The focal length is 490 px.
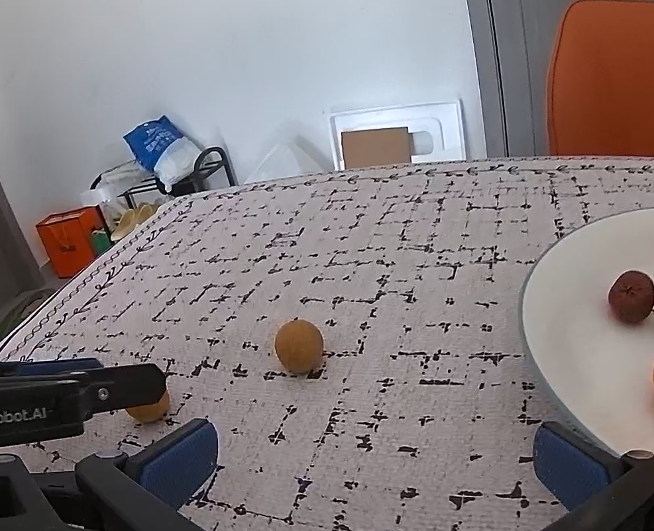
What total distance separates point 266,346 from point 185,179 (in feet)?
5.733

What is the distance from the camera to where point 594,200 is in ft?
1.074

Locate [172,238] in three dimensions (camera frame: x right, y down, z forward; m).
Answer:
(-0.151, -0.028, 0.467)

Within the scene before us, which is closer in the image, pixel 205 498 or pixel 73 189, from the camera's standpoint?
pixel 205 498

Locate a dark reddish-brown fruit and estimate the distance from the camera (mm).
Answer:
(632, 297), 202 mm

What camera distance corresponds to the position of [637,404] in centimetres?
16.9

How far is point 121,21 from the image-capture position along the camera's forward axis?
5.814 ft

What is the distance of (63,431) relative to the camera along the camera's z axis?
0.151 metres

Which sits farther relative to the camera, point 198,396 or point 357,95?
point 357,95

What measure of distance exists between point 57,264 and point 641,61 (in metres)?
2.699

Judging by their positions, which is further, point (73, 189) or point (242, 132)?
point (73, 189)

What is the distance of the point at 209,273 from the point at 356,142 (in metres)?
1.413

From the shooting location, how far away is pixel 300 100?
5.736 feet

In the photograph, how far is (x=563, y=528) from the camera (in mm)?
58

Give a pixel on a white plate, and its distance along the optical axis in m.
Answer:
[558, 279], 0.216 m

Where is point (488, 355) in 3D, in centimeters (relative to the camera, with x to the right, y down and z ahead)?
(7.7, 4.3, 22.7)

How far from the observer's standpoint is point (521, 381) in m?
0.207

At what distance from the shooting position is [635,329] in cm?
20.5

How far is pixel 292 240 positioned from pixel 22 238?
261.0 cm
